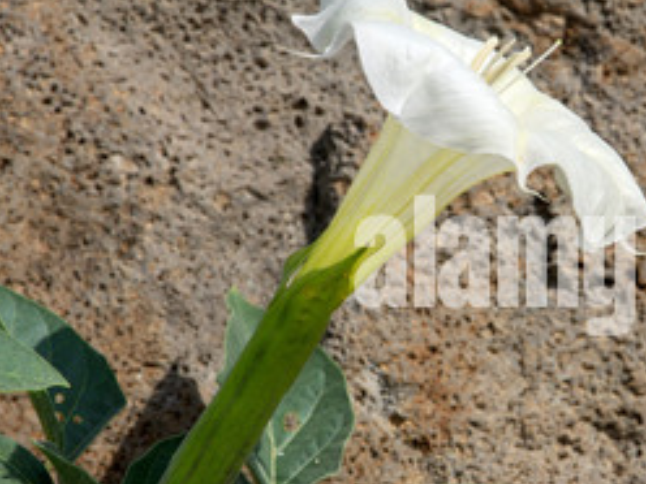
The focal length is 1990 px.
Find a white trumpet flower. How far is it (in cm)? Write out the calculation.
Position in the image: (451, 123)
Opposite edges: (293, 22), (629, 235)
Apparent span = √((629 − 293)² + (235 − 22)²) = 398 px
Physical span ≈ 9.9 cm
Depth = focal length × physical span ÷ apparent span = 1990 × 9.9 ÷ 398 = 49.5 cm
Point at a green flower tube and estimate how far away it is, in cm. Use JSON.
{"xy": [238, 415], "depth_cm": 51.0}
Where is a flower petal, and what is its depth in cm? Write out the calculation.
Position in the image: (433, 92)
Opposite edges: (355, 29), (514, 154)
Apparent span = √((514 − 355)² + (154 − 29)²) = 202 px
Physical span ≈ 4.6 cm
Depth = focal length × physical span ÷ apparent span = 1990 × 4.6 ÷ 202 = 45.3 cm
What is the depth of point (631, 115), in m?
0.677
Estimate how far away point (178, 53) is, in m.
0.641
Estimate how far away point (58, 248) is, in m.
0.612
